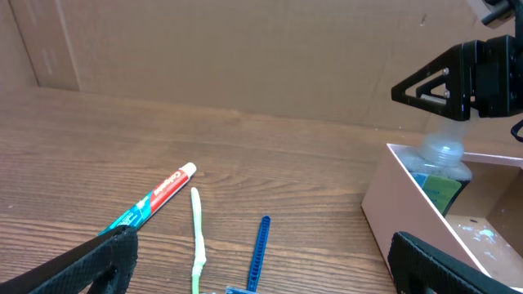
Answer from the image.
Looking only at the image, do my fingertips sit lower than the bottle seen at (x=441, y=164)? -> Yes
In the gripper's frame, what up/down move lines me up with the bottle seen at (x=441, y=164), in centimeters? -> 6.8 centimeters down
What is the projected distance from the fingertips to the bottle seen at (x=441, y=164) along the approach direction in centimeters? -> About 17.5 centimeters
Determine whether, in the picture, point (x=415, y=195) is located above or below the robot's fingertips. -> Above
